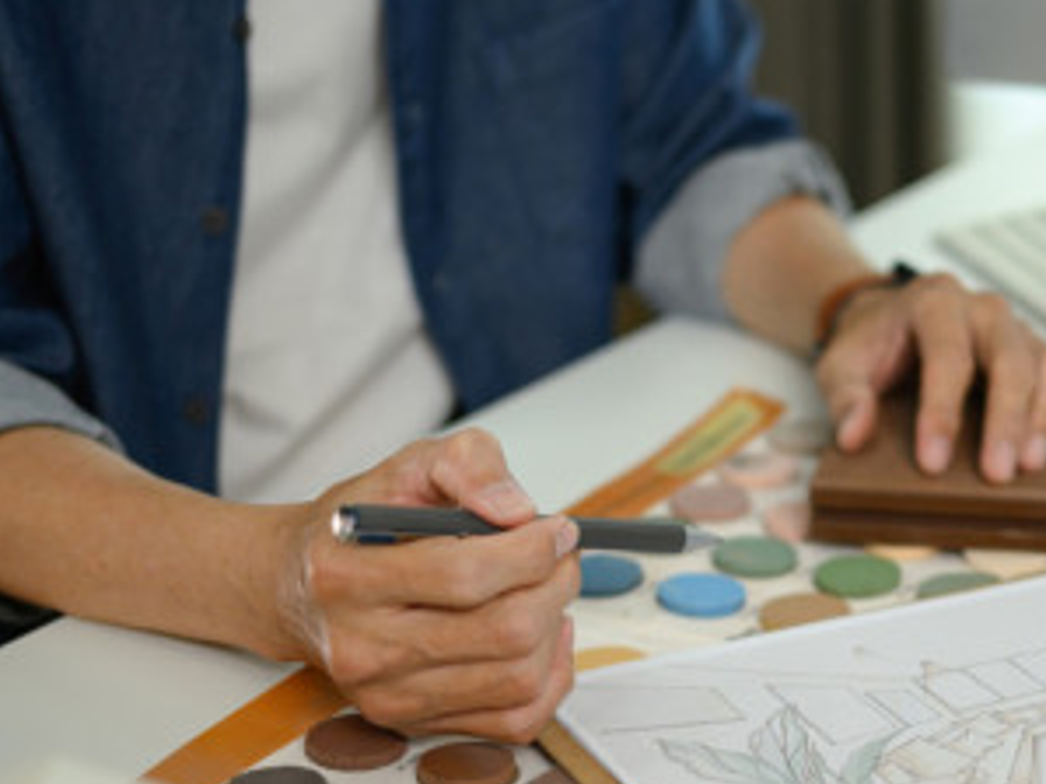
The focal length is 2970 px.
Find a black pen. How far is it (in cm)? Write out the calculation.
Location: (477, 526)
Edge pixels: (334, 519), (718, 540)
Size in pixels = sqrt((718 - 334)^2 + (540 - 519)^2) = 385 px
Actual size: about 12.4 cm
Depth = focal length * actual size / size in pixels = 2970 * 12.4 / 385 = 95.7 cm
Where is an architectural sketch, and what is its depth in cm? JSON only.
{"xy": [1019, 722], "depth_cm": 94.8}
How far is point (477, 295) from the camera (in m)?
1.375
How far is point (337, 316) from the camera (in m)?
1.327
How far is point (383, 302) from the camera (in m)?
1.344
